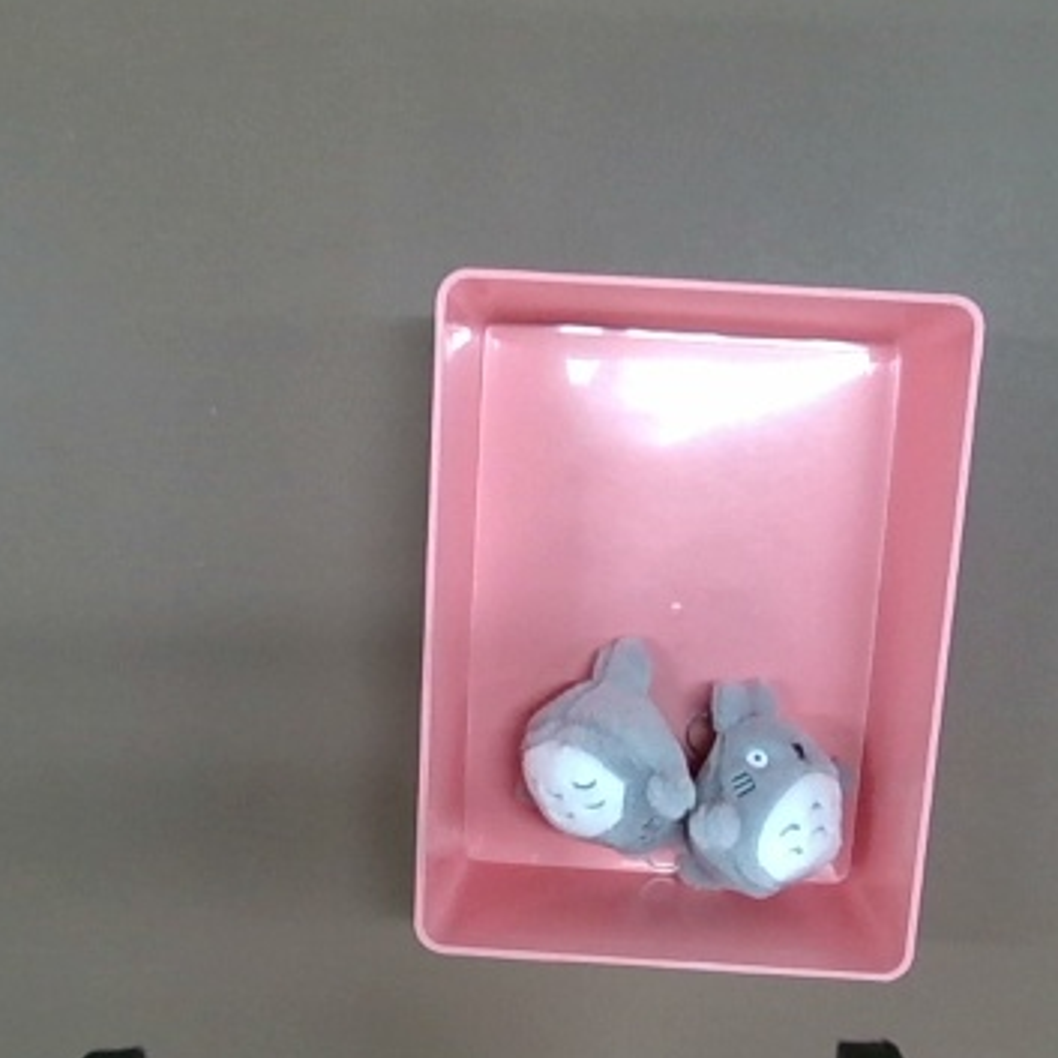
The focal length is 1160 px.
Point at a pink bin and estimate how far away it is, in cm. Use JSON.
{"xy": [714, 472], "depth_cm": 61.6}
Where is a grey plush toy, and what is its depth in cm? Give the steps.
Location: (765, 825)
Edge pixels: (753, 893), (785, 722)
Span in pixels = √((785 - 753)² + (893 - 722)²) = 174 px
True span ≈ 8.7 cm
Depth = focal length · true span / span in pixels = 1160 · 8.7 / 174 = 58.0 cm
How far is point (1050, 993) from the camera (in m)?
0.662
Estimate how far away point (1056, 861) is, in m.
0.648
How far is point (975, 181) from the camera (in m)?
0.588
